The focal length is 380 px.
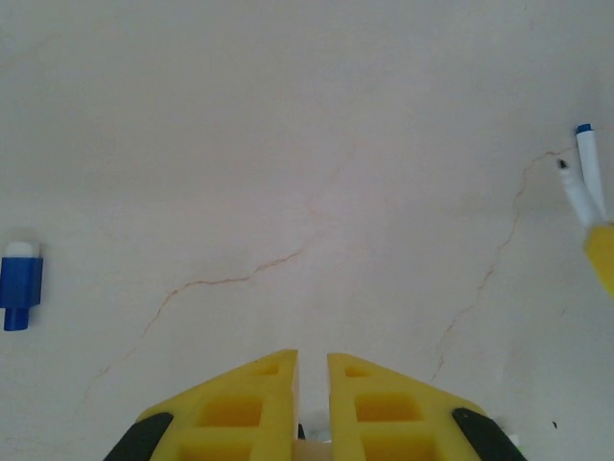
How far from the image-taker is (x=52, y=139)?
0.618 feet

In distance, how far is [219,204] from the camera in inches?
8.02

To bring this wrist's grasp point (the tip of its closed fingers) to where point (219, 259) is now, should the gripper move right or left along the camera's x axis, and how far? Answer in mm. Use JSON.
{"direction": "left", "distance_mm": 49}

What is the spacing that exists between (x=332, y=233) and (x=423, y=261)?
5.9cm

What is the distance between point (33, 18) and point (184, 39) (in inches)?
2.92

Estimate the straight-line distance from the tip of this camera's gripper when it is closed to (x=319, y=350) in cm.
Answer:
11.9

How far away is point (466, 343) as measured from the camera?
0.749 ft

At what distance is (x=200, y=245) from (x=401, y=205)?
0.12m

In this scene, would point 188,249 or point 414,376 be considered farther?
point 414,376

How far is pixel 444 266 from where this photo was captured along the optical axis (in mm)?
230

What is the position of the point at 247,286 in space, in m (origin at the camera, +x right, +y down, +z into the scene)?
(-0.032, 0.030, 0.203)

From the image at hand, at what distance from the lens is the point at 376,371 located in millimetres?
78

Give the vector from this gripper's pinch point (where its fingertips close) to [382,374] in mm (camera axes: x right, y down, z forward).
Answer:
(14, -6, -17)

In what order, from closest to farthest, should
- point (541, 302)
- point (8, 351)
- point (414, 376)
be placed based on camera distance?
point (8, 351)
point (414, 376)
point (541, 302)

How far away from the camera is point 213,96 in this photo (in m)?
0.21

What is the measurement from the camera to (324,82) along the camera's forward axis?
224 mm

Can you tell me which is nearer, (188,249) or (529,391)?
(188,249)

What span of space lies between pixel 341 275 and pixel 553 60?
21.7 cm

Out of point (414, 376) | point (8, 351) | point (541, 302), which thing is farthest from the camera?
point (541, 302)

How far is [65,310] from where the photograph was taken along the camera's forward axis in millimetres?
182

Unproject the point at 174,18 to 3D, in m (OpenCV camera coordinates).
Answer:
(-0.074, -0.117, 0.207)

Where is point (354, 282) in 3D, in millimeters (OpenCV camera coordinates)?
(27, 30, 216)

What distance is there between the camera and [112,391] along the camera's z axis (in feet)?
0.60

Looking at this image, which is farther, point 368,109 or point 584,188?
point 584,188

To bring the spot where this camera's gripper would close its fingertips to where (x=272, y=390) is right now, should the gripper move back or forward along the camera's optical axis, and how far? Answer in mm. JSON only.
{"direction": "back", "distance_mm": 23}

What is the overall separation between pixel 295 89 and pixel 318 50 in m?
0.03

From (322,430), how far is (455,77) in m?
0.23
